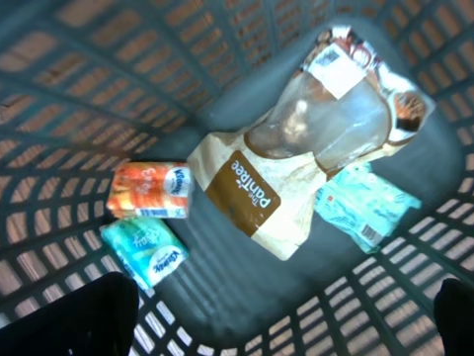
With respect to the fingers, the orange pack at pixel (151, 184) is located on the left.
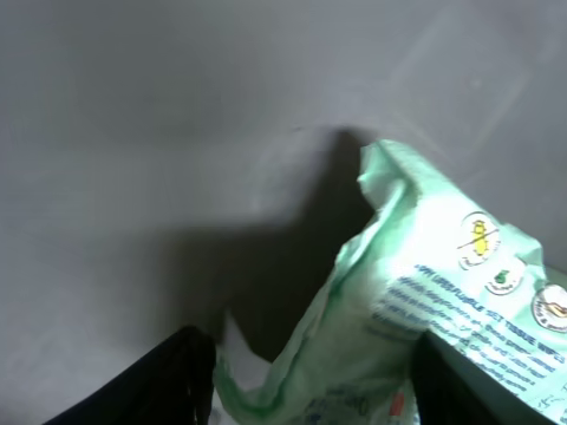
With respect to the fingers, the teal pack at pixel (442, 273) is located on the right.
